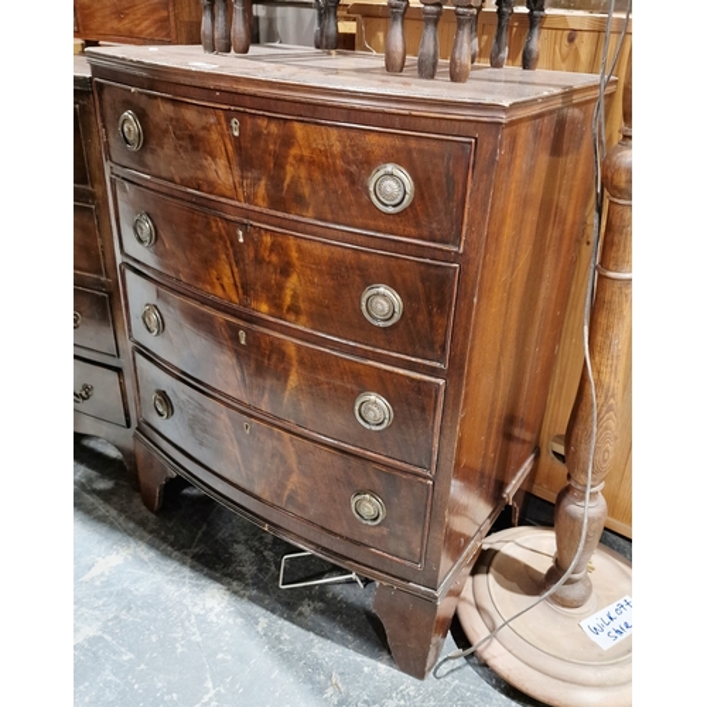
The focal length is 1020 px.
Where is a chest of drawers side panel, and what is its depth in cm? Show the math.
Position in the image: (516, 308)
Edge pixels: (444, 571), (567, 105)
Size in the image = √((567 - 444)² + (571 - 105)²) = 482 px
Actual size ≈ 72.2 cm
Distance from the camera = focal length × actual size / size in the image = 1020 × 72.2 / 482 = 152.8 cm
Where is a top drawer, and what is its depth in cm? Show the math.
Position in the image: (294, 164)
Edge pixels: (105, 125), (464, 198)
Size in the image = √((464 - 105)² + (198 - 125)²) = 366 px
Actual size ≈ 49.8 cm
Distance from the camera = focal length × actual size / size in the image = 1020 × 49.8 / 366 = 138.8 cm
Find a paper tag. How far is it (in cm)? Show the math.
Position in the image: (610, 624)
Edge pixels: (591, 638), (632, 607)
Size in the image = √((632 - 591)² + (638 - 607)²) = 51 px
Actual size ≈ 8.5 cm
Distance from the camera = focal length × actual size / size in the image = 1020 × 8.5 / 51 = 170.0 cm
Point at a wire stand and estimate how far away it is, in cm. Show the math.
Position in the image: (313, 581)
Edge pixels: (280, 571), (362, 583)
Size in the image = √((362 - 280)² + (583 - 571)²) = 83 px
Actual size ≈ 15.0 cm
Distance from the camera = focal length × actual size / size in the image = 1020 × 15.0 / 83 = 184.3 cm
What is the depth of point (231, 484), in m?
1.752
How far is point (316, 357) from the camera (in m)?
1.499
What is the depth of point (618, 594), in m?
1.755
